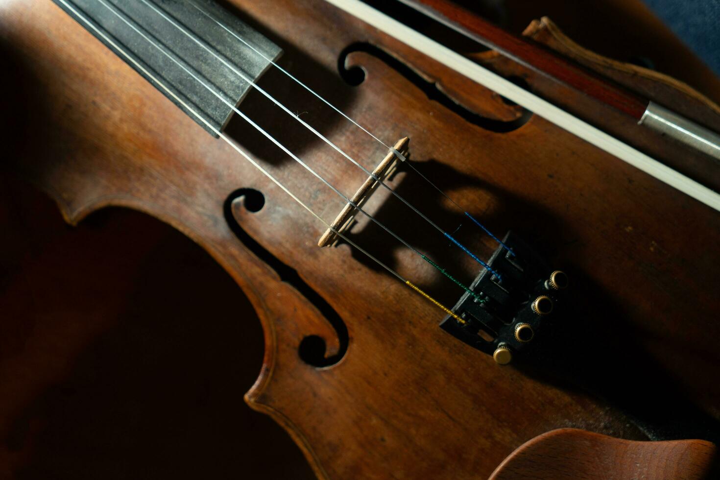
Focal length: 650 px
1. Give an estimate of the overall length of the violin bridge at column 365, row 193.
(A) 1.1 cm
(B) 2.7 cm
(C) 4.2 cm
(D) 1.7 cm
(C)
2. distance from camera to the violin bridge at column 365, row 193?
(A) 32.4 cm
(B) 52.8 cm
(C) 19.9 cm
(C)
